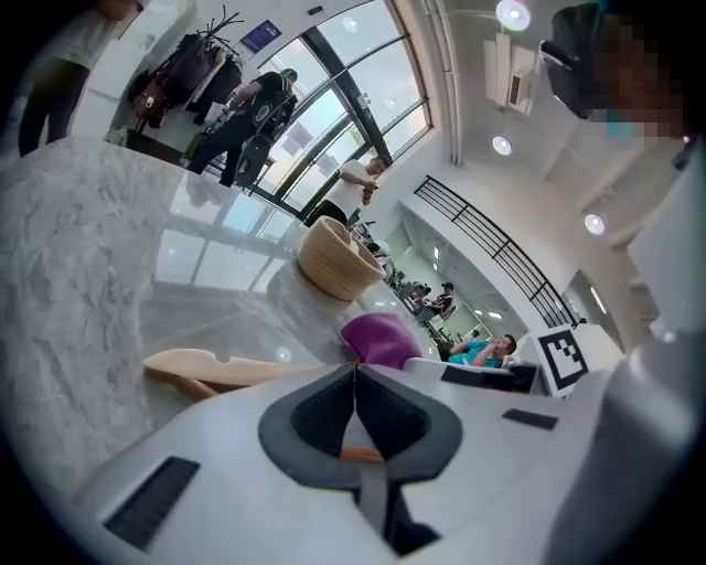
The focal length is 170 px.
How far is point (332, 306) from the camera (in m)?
0.287
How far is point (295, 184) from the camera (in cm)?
304.2
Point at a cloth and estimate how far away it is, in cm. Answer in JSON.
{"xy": [378, 338], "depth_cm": 19.0}
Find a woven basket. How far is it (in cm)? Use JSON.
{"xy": [342, 272], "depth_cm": 27.9}
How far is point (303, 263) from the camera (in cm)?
27.7
